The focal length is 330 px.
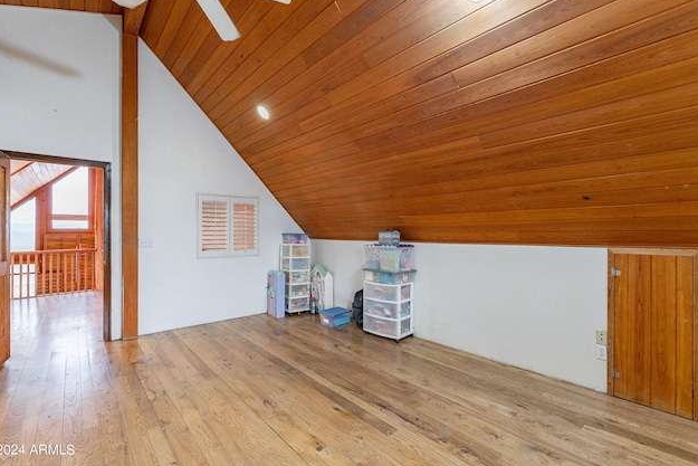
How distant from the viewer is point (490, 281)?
3.13 metres

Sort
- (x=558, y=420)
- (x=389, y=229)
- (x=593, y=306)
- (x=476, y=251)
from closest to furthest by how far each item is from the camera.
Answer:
(x=558, y=420) < (x=593, y=306) < (x=476, y=251) < (x=389, y=229)

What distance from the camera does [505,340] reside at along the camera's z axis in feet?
9.90

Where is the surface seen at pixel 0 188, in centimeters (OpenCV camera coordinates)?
(-317, -41, 304)

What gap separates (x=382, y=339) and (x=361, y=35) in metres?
2.95

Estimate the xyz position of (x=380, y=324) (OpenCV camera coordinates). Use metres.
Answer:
(0.36, 1.05, 3.79)

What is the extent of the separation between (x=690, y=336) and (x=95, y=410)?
3.99 m

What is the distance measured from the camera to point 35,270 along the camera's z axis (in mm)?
5893

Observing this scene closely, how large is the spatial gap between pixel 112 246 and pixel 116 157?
100 cm

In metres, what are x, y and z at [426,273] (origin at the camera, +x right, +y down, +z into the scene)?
(0.86, 0.45, 3.70)

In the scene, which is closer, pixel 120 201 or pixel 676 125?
pixel 676 125

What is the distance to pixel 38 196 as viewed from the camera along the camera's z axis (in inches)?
280

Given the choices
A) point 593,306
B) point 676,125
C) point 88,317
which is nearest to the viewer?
point 676,125

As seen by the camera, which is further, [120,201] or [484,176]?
[120,201]

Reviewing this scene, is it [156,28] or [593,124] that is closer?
[593,124]

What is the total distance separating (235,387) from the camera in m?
2.60

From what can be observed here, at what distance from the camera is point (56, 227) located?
737 centimetres

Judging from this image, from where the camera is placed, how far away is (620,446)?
6.08 ft

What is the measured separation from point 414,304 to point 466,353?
2.50 feet

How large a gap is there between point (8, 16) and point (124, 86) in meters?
1.01

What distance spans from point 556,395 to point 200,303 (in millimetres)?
3924

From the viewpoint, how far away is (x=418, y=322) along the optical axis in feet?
12.4

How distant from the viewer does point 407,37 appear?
6.53 feet
